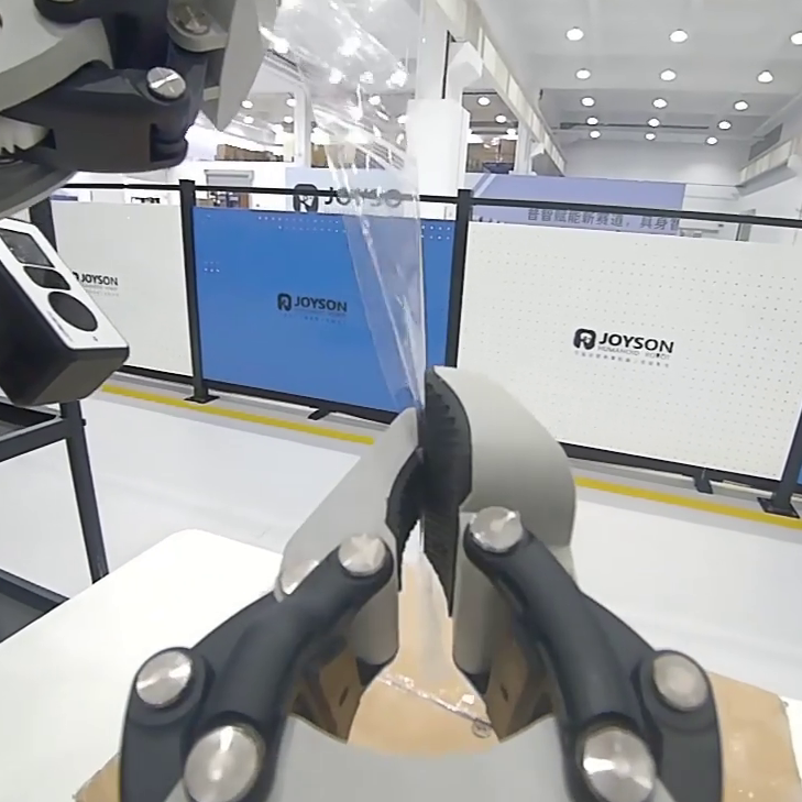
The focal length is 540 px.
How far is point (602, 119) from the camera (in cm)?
603.2
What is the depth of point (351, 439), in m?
2.514
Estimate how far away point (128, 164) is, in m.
0.118
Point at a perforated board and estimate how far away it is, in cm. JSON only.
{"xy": [732, 316], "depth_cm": 210.9}
